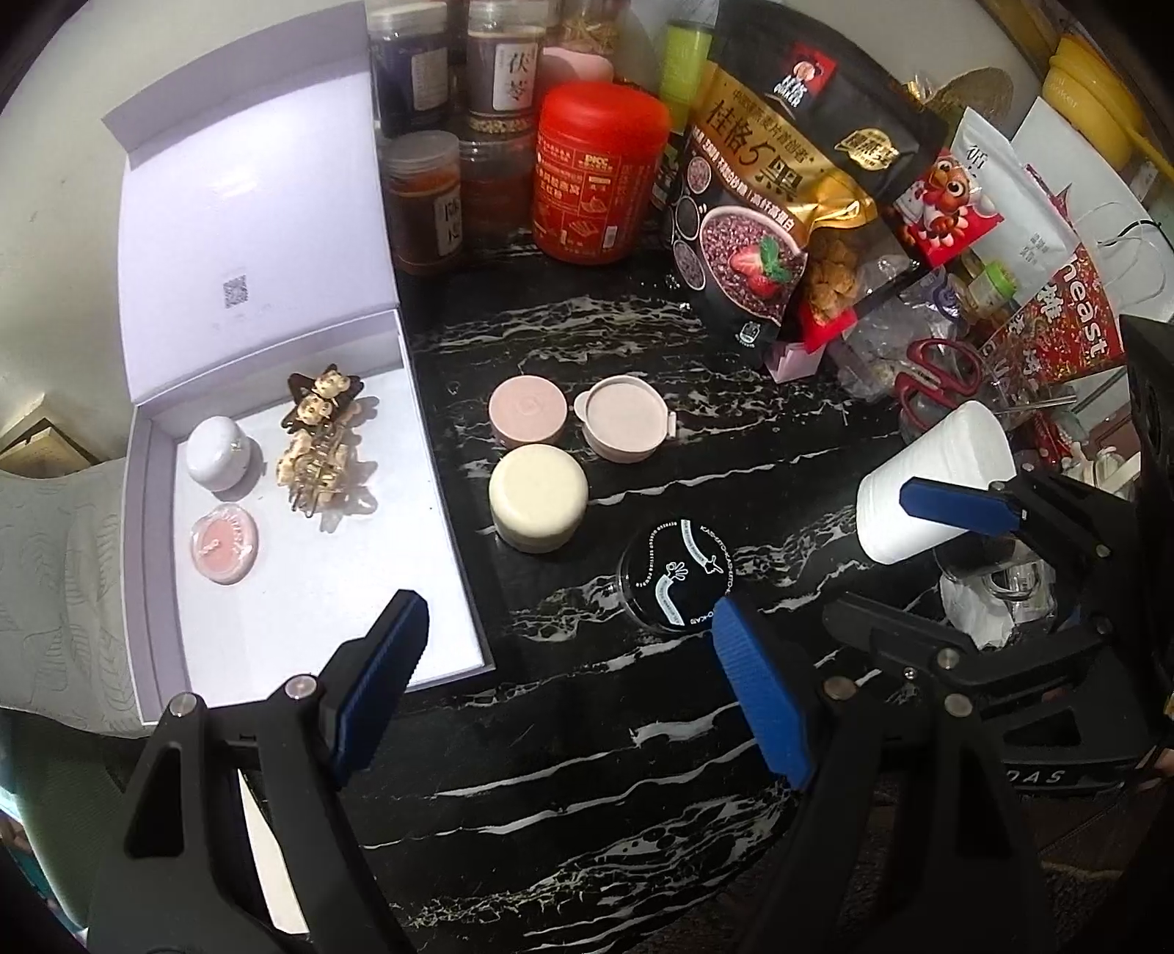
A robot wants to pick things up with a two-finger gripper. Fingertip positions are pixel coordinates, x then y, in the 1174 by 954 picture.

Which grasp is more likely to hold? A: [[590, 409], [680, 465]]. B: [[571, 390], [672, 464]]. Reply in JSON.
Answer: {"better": "B", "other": "finger_hits_object"}

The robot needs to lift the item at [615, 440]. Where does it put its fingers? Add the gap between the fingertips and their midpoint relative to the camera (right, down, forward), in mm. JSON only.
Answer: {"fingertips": [[569, 400], [674, 451]], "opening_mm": 81, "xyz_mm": [33, -32, 309]}

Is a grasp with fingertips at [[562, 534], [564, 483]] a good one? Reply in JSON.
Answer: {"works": false, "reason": "too_narrow"}

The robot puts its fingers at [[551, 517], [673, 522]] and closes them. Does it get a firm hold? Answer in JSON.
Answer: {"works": false, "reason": "finger_hits_object"}

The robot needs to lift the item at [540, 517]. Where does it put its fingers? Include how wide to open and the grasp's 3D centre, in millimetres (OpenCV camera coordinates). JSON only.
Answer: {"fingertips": [[473, 495], [597, 517]], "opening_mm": 74, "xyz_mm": [-22, 21, 264]}

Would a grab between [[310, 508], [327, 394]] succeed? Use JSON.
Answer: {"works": false, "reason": "too_narrow"}

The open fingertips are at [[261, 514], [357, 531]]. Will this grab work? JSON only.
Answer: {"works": false, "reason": "off_balance"}

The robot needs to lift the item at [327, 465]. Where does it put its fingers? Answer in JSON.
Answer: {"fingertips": [[273, 448], [367, 451]]}

